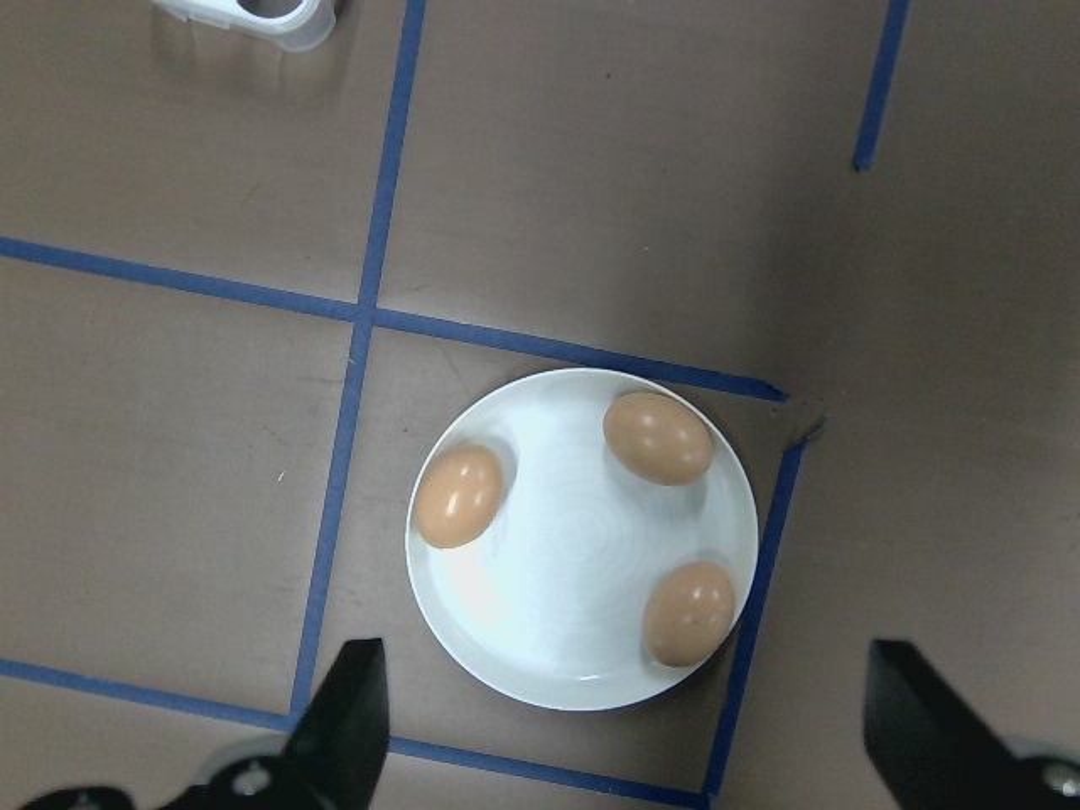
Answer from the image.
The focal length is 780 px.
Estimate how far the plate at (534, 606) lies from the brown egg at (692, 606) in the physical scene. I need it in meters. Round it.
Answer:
0.09 m
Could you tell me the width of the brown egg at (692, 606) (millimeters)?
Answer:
48 mm
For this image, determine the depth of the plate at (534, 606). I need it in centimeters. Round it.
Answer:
46 cm
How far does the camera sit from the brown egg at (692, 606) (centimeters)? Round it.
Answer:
43 cm
